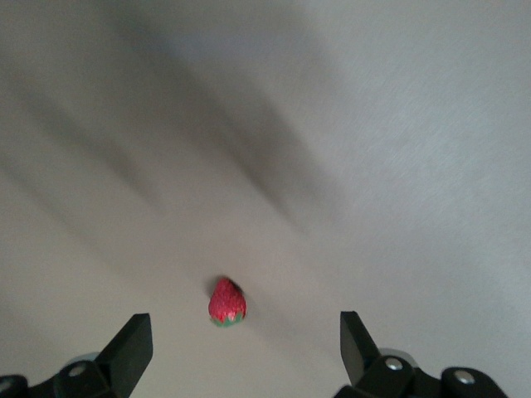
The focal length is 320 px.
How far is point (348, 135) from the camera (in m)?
0.21
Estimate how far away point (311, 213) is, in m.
0.23
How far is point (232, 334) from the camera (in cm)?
29.0
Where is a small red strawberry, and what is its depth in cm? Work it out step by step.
Pixel: (227, 307)
Endpoints: (219, 280), (232, 324)
Apparent size = √((232 − 219)² + (324 − 280)²) = 46 px
Physical size ≈ 3.6 cm
Depth = focal length × physical size ÷ apparent size = 320 × 3.6 ÷ 46 = 25.0 cm
